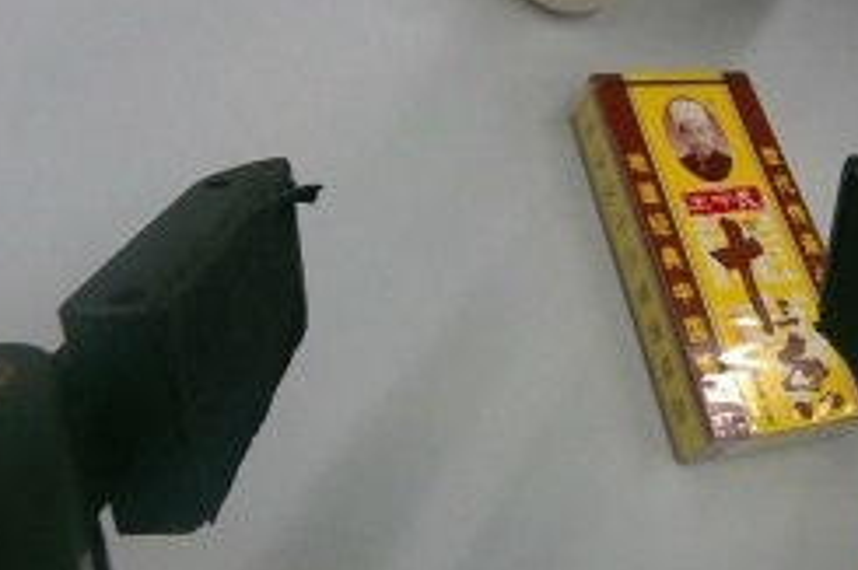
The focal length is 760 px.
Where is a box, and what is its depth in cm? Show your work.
Location: (716, 243)
Edge pixels: (625, 282), (812, 223)
Span in pixels = sqrt((812 - 625)**2 + (282 - 223)**2) = 196 px
Real span ~ 6.1 cm
Depth = focal length * real span / span in pixels = 760 * 6.1 / 196 = 23.7 cm
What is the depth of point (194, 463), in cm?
7.7
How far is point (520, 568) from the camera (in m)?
0.18
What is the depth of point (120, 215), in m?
0.20
